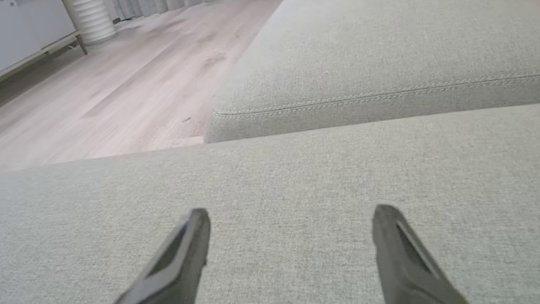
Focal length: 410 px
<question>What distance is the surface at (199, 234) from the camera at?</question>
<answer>About 0.099 m.</answer>
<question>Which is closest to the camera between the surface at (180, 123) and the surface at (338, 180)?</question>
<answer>The surface at (338, 180).</answer>
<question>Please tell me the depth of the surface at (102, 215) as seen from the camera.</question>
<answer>About 0.305 m.</answer>
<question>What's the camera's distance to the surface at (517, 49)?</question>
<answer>About 0.470 m.</answer>
